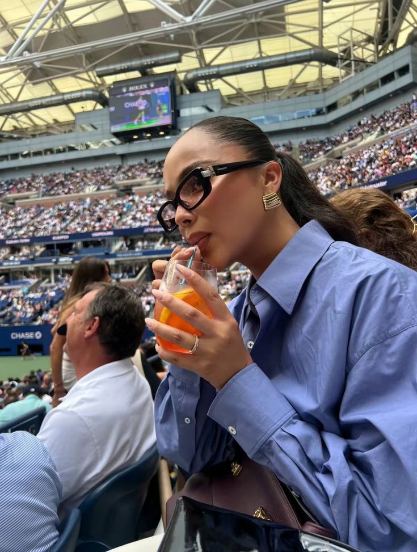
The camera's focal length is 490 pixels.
Prompt: For the sunglasses lens located at (191, 192) and the burgundy leather handbag located at (249, 496), whose distance to the camera is larger?
Response: the sunglasses lens

Prompt: Compute the depth of the orange drink located at (185, 296) in camera coordinates. (in m)
Response: 0.574 m

Prompt: Estimate the distance from the camera to the drinking straw located at (189, 264). (in m)
Response: 0.625 m

Prompt: Is the shirt cuff located at (250, 409) further back in the scene than the black sunglasses located at (196, 190)?
Response: no

Prompt: So how far away from us is the spot at (194, 188) in this picture? (in m)
Response: 0.666 m

Prompt: Which is closest to the camera between the spot at (409, 457) and the spot at (234, 220)?
Response: the spot at (409, 457)

Prompt: Tell me the distance between the camera and the spot at (188, 450). (in m)
Response: 0.681 m

